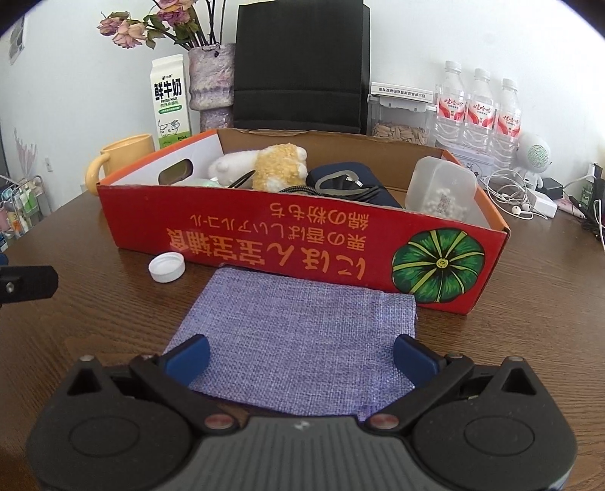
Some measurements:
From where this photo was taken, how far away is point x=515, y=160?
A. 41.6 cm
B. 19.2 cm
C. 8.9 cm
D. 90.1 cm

A.

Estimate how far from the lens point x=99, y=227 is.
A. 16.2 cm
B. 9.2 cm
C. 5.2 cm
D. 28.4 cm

D.

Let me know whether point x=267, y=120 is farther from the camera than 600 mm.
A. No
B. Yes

A.

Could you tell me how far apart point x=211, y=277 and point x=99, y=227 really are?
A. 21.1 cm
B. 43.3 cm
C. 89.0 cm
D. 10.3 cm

A.

